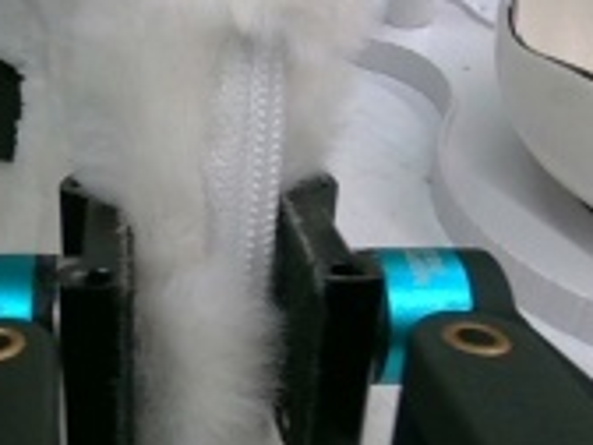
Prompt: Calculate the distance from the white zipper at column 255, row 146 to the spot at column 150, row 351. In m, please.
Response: It's about 0.030 metres.

